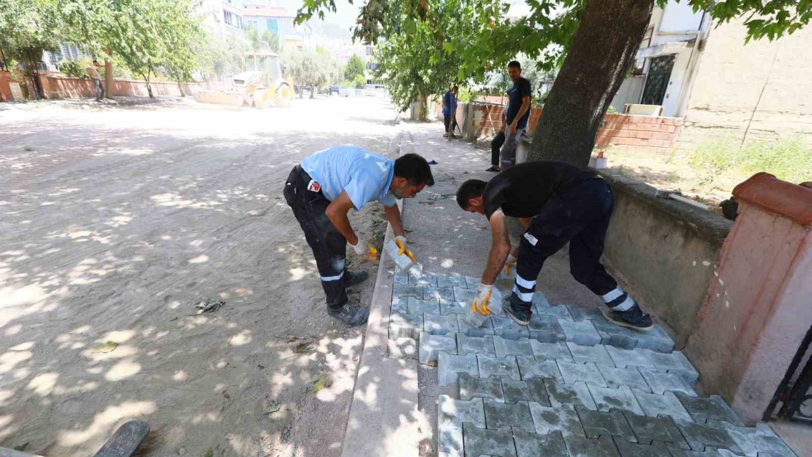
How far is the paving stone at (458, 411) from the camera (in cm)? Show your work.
Edges: (438, 409), (484, 413)
Actual size ~ 25.8 cm
Size in the image = sqrt((484 - 438)**2 + (413 - 409)**2) = 46 px
Focal length ~ 380 px
Depth = focal length * actual size / size in the image = 380 * 25.8 / 46 = 213.1 cm
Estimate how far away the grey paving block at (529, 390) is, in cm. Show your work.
Edges: (502, 388), (548, 393)
Actual size ~ 27.7 cm
Size in the image = sqrt((548 - 502)**2 + (393 - 388)**2) = 46 px
Depth = focal length * actual size / size in the image = 380 * 27.7 / 46 = 228.8 cm
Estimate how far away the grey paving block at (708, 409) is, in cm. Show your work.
Edges: (674, 393), (742, 425)
Actual size ~ 44.5 cm
Size in the image = sqrt((742 - 674)**2 + (425 - 393)**2) = 75 px
Depth = focal length * actual size / size in the image = 380 * 44.5 / 75 = 225.5 cm
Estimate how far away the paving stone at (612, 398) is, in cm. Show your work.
Edges: (587, 386), (643, 414)
Actual size ~ 37.9 cm
Size in the image = sqrt((643 - 587)**2 + (414 - 386)**2) = 63 px
Depth = focal length * actual size / size in the image = 380 * 37.9 / 63 = 228.6 cm
